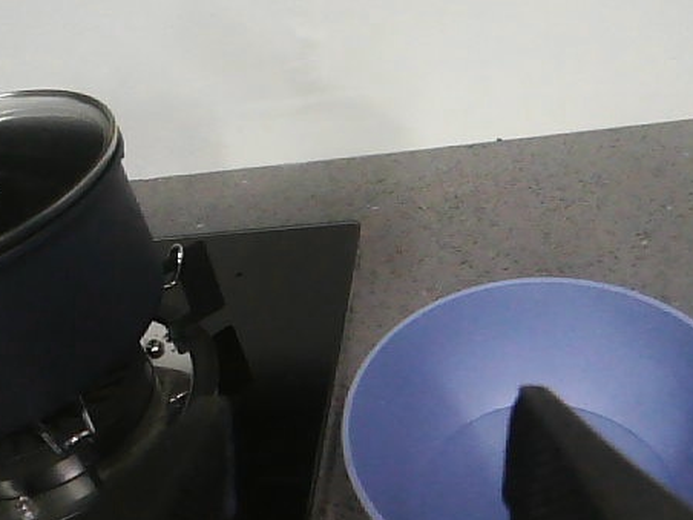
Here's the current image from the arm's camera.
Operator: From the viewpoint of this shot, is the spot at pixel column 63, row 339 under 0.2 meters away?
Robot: No.
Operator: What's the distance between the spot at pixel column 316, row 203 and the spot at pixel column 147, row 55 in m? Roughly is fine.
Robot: About 0.17 meters.
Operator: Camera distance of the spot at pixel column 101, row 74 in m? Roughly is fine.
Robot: About 0.59 meters.
